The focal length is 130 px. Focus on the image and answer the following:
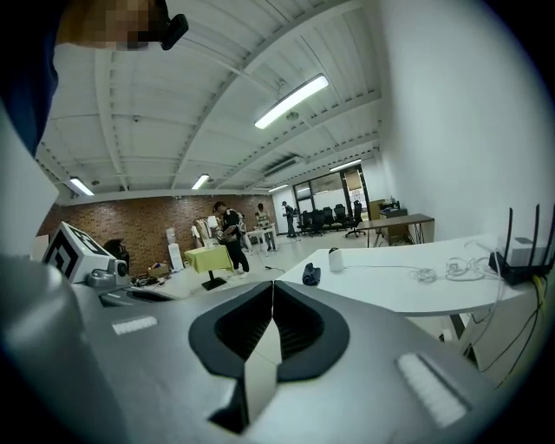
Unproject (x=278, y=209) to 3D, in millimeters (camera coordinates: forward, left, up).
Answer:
(5402, -153, 319)

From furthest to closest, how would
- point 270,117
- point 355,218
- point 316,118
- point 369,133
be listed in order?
point 355,218 → point 369,133 → point 316,118 → point 270,117

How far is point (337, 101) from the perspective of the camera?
1.716m

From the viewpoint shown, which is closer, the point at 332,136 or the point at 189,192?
the point at 332,136

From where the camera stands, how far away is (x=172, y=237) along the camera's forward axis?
3369mm

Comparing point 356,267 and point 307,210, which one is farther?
point 307,210

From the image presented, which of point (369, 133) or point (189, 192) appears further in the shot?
point (189, 192)

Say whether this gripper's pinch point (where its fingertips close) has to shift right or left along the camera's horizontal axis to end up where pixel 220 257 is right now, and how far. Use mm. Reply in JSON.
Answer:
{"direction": "left", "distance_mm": 945}

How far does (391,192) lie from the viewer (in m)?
3.198

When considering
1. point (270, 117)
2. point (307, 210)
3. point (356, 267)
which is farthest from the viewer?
point (307, 210)

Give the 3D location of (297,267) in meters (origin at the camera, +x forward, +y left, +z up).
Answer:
(0.750, -0.136, -0.303)

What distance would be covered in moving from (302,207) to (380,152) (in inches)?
136.32

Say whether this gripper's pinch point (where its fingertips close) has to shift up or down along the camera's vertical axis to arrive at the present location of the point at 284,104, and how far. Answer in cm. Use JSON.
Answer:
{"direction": "up", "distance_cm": 146.7}

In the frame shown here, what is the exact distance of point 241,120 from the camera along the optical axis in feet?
6.385

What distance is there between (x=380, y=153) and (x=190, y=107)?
17.109 feet

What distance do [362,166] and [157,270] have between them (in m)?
7.540

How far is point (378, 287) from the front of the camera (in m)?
0.363

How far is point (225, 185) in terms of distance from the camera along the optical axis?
4.856m

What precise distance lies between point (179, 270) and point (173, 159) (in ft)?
10.084

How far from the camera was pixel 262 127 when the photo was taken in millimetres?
1739

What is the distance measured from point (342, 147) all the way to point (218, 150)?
3451 mm

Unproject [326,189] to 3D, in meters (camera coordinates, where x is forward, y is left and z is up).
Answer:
(4.919, -2.028, 1.091)

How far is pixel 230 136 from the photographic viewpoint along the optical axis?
92.08 inches

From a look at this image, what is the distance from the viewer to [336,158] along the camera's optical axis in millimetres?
4440

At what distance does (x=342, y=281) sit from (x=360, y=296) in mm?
125

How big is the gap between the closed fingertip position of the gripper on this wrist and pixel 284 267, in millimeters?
2750

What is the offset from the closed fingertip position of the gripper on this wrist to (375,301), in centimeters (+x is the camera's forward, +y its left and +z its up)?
(20.1, -31.8, -21.0)
